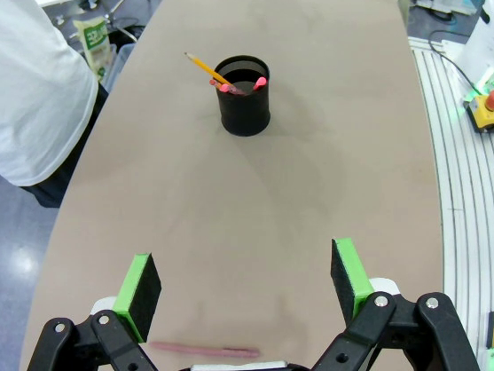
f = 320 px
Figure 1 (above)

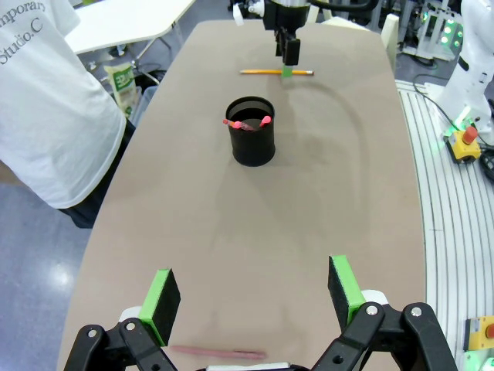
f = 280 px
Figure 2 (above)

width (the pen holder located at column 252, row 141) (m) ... 0.073
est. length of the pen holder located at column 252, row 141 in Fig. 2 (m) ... 0.127
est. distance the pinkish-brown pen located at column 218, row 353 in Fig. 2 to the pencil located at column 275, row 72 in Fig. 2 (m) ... 0.614
